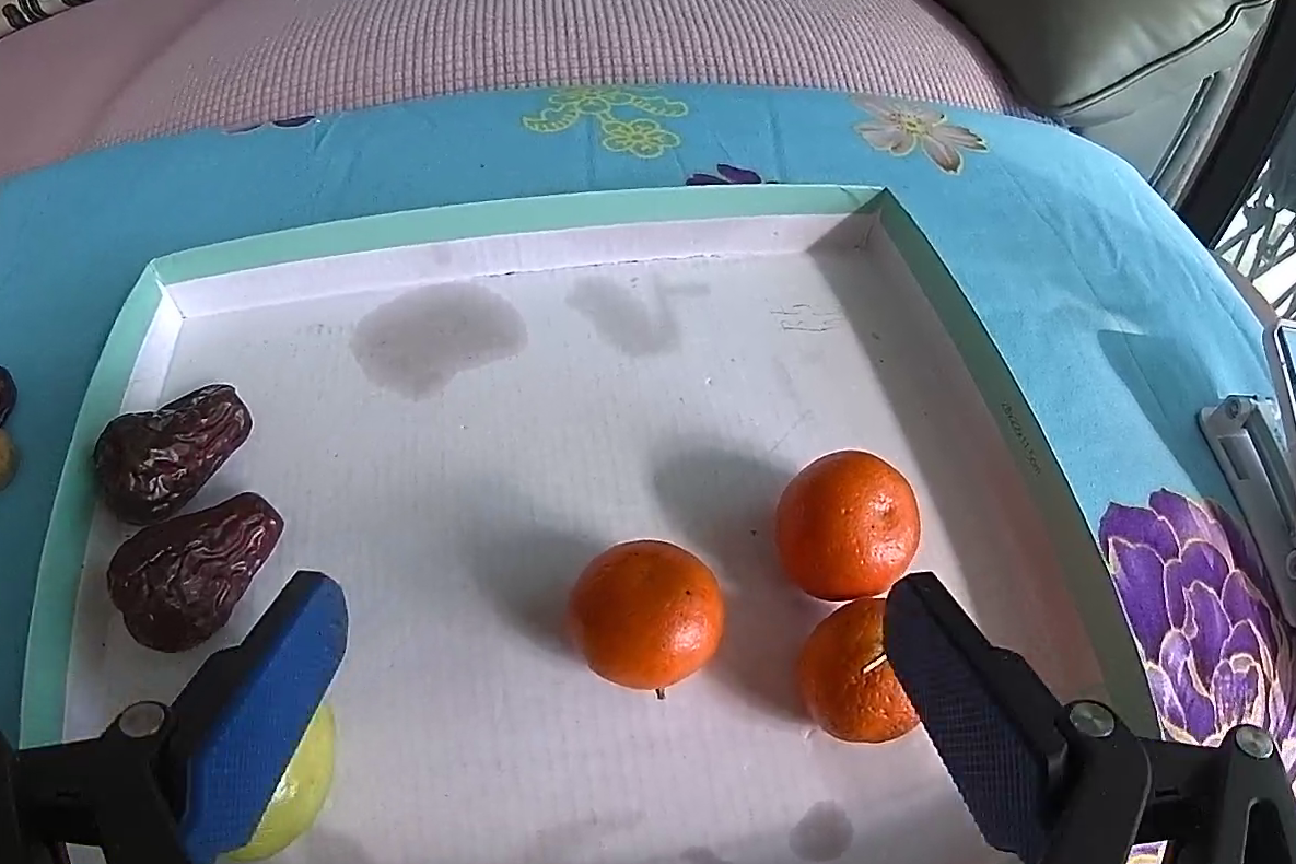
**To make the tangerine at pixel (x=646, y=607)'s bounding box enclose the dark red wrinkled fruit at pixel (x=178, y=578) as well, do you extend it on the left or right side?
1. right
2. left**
2

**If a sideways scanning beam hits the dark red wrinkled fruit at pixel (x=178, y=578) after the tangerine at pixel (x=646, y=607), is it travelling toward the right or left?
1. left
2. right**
1

